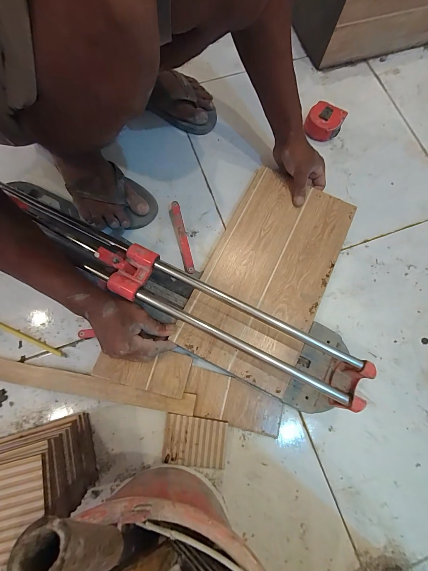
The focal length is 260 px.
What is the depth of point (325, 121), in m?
0.546
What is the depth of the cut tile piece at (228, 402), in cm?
43.2
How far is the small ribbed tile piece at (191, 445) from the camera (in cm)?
41.5
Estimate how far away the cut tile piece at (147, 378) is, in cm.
43.3
